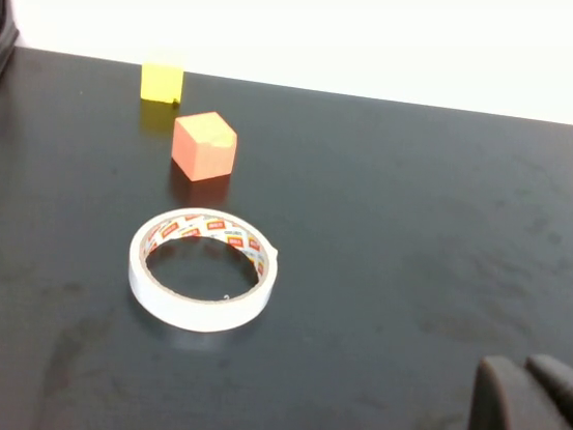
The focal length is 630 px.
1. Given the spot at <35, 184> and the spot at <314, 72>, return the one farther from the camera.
spot at <314, 72>
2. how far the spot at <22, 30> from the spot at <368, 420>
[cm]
47.6
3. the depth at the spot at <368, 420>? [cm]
35.3
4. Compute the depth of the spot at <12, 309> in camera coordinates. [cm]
35.5
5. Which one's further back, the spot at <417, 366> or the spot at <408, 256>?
spot at <408, 256>
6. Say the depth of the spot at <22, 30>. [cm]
59.3
